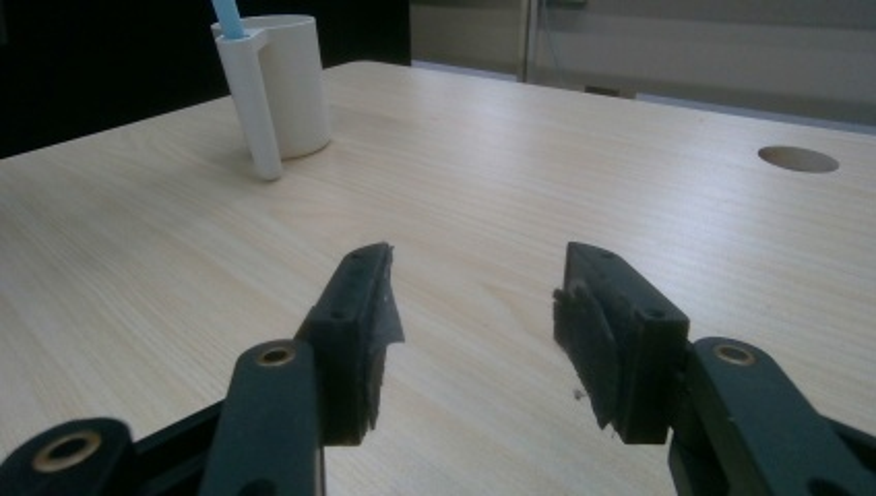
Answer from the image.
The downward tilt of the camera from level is 35 degrees.
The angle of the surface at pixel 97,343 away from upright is 90 degrees.
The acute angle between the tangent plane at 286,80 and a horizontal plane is 88 degrees.
